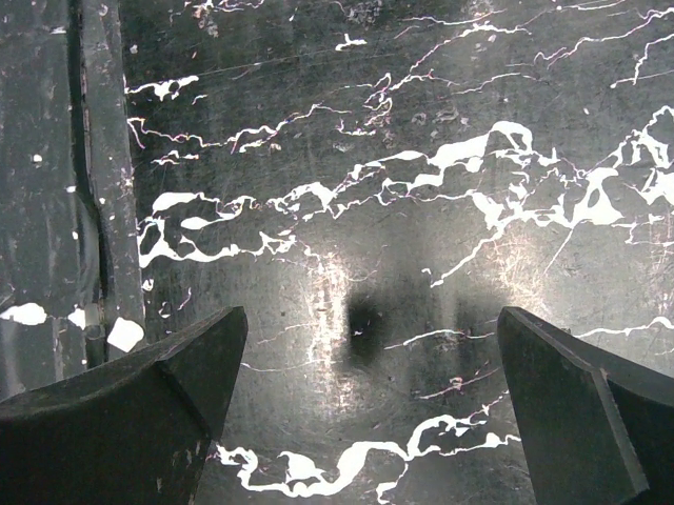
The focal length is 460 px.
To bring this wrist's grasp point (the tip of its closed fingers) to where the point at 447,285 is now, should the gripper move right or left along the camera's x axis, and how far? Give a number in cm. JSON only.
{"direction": "right", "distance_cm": 4.3}

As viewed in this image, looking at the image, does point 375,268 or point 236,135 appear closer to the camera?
point 375,268

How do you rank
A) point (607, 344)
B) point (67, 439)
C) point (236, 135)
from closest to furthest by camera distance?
point (67, 439) → point (607, 344) → point (236, 135)

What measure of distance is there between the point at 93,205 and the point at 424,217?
0.19 metres

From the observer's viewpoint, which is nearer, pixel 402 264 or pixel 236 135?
pixel 402 264

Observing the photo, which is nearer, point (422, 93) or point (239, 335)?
point (239, 335)

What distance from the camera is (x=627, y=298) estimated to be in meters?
0.20

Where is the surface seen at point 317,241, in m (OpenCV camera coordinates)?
(-0.010, -0.006, 0.239)

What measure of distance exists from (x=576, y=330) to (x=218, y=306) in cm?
18.2

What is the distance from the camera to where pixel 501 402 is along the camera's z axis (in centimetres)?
21.3

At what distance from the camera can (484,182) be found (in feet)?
0.73

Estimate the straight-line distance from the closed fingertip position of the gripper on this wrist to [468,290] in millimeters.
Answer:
90

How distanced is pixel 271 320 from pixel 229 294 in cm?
2.7

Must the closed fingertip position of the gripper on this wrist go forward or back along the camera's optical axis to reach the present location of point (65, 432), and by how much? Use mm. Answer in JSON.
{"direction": "back", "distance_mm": 81}

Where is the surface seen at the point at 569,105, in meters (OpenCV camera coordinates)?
(0.114, -0.072, 0.215)

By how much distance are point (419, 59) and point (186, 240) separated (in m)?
0.16

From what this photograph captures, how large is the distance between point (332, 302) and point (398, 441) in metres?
0.08

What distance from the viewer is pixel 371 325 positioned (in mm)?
230

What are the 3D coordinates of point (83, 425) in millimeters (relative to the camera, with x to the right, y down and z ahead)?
(-38, 26, 72)

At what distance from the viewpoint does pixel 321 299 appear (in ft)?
0.78

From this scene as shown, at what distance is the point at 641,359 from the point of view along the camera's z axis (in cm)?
20.0

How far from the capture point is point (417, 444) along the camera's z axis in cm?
22.1

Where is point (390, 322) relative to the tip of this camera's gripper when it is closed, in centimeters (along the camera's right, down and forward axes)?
(1.6, 1.5, 8.0)

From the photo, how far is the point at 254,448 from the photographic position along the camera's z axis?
0.24 m

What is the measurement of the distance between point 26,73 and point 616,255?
1.136 ft

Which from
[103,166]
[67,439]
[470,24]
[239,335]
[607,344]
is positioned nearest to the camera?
[67,439]

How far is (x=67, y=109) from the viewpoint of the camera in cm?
28.4
